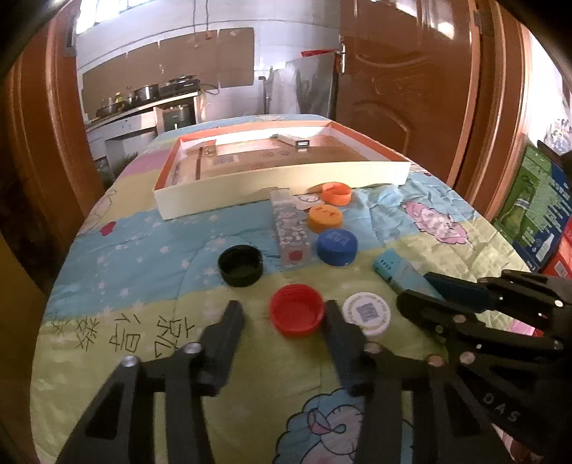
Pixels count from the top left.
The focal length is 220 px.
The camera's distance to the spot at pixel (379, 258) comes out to 14cm.
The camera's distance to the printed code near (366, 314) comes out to 11cm.
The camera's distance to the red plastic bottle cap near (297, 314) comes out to 12cm.
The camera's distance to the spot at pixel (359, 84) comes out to 76cm.
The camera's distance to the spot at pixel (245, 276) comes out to 13cm.
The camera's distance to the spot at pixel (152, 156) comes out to 35cm.
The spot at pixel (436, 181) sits 28cm from the camera.
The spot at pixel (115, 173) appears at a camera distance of 141cm.
